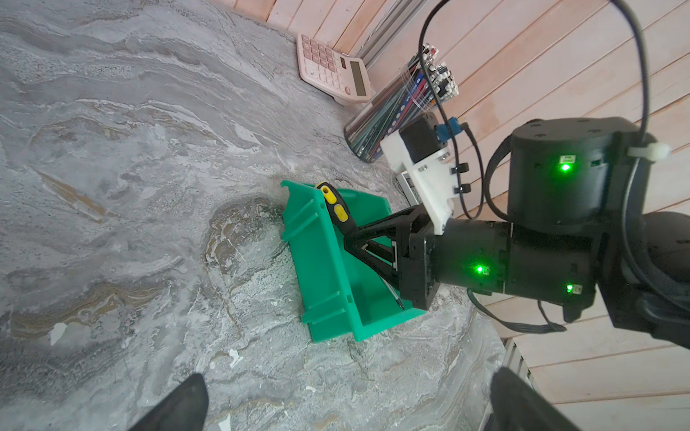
estimated depth of the point at <284, 96>: 45.5 cm
the point at <69, 130> distance from the point at <563, 299>: 41.0 cm
the point at <51, 207> camera range: 21.4 cm
the point at <553, 41> depth (from camera): 53.0 cm
